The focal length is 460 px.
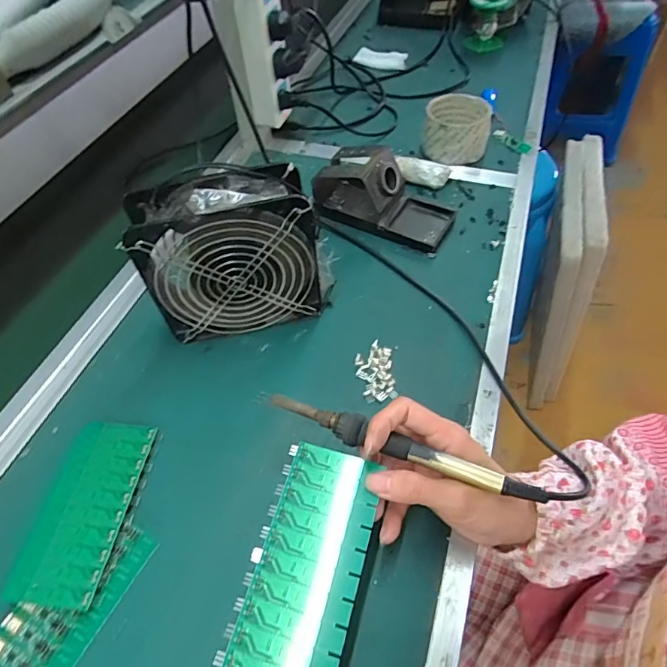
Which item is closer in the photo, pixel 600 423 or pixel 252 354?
pixel 252 354

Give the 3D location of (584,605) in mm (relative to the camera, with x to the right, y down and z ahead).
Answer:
(213, 231, 390)

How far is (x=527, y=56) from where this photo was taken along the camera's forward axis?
0.864m

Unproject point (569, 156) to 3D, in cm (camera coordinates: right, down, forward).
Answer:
(52.0, -38.9, 101.1)

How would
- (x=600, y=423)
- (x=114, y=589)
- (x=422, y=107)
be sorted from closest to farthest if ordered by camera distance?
(x=114, y=589)
(x=422, y=107)
(x=600, y=423)

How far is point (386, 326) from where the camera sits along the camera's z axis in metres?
0.473

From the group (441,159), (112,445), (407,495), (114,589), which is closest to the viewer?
(407,495)

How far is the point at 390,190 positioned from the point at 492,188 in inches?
6.27

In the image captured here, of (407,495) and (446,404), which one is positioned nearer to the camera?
(407,495)

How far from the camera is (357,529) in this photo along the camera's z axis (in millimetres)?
293

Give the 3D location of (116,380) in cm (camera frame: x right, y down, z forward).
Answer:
(-20.9, 4.5, 44.1)

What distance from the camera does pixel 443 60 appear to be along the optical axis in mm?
813

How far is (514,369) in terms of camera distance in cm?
134.4

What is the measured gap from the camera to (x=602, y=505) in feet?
1.020

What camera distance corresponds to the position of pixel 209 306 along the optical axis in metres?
0.426

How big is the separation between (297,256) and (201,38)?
0.983ft

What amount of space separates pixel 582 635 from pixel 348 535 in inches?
9.61

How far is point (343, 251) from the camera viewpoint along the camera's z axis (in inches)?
20.79

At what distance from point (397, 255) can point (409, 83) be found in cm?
39.8

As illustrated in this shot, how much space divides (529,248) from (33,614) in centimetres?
119.5

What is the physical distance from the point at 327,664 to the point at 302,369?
0.842ft

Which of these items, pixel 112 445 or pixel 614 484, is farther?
pixel 112 445

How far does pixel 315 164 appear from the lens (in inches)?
24.83
